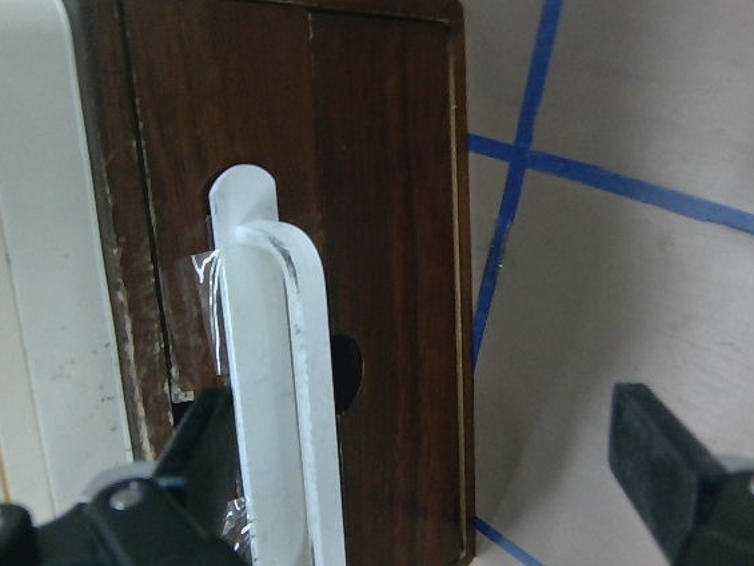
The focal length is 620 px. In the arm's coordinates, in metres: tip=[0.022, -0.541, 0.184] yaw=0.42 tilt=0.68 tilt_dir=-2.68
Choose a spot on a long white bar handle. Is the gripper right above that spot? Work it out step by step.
Long white bar handle: pixel (274, 365)
Going straight down, the gripper lands at: (648, 252)
Gap right in the image: about -0.093 m
Gap up in the image: about -0.027 m
Image right, in the arm's axes = (cos(yaw), sin(yaw)) = (cos(0.42), sin(0.42)) = (0.913, 0.408)
Image up, in the arm's axes = (-sin(yaw), cos(yaw)) = (-0.408, 0.913)
Move = gap right * image right + gap up * image up = -0.093 * (0.913, 0.408) + (-0.027) * (-0.408, 0.913) = (-0.074, -0.063) m
Goal = tip + move = (0.022, -0.541) + (-0.074, -0.063) = (-0.052, -0.604) m
Length of the move = sqrt((-0.074)^2 + (-0.063)^2) = 0.097 m
Lined up (within 0.02 m)? 0.097 >= 0.02, so no
